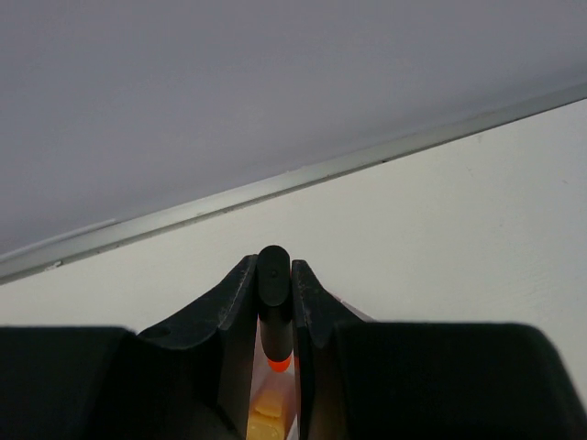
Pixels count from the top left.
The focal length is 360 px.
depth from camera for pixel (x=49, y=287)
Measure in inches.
13.4 inches
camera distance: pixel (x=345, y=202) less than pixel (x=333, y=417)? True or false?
false
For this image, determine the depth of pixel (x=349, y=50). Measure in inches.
11.3 inches
